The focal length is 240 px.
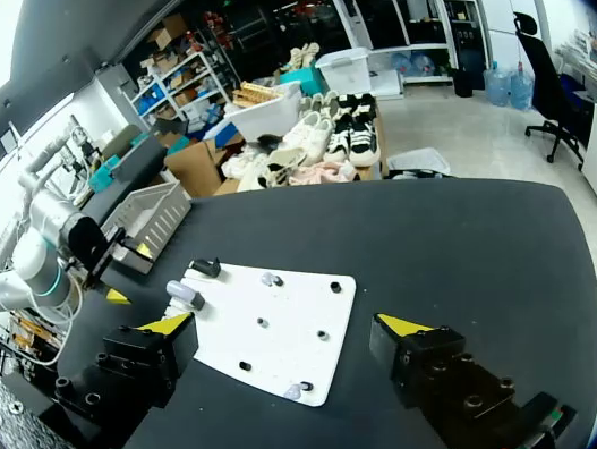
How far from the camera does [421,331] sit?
2.95 inches

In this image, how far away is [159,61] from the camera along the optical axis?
2.693 m

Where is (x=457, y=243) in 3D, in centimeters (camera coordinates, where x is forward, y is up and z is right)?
(26.1, -2.3, 20.6)

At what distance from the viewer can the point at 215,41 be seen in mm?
2501

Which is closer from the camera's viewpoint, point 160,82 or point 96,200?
point 96,200

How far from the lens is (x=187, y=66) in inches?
112.76

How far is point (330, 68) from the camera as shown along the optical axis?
1.115 metres

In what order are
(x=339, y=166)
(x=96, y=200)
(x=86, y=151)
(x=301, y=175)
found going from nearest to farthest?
(x=339, y=166)
(x=301, y=175)
(x=86, y=151)
(x=96, y=200)

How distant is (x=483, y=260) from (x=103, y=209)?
1.678 metres

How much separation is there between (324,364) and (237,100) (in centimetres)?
143.3

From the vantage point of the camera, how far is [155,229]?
480 mm

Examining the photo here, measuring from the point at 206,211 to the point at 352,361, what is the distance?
1.485 ft

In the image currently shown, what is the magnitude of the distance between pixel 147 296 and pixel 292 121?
106.9 centimetres

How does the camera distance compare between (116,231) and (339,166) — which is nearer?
(116,231)

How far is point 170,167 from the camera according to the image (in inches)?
63.35

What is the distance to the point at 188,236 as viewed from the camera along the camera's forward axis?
1.618 feet

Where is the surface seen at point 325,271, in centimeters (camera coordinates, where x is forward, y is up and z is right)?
(31.2, -6.2, 3.6)
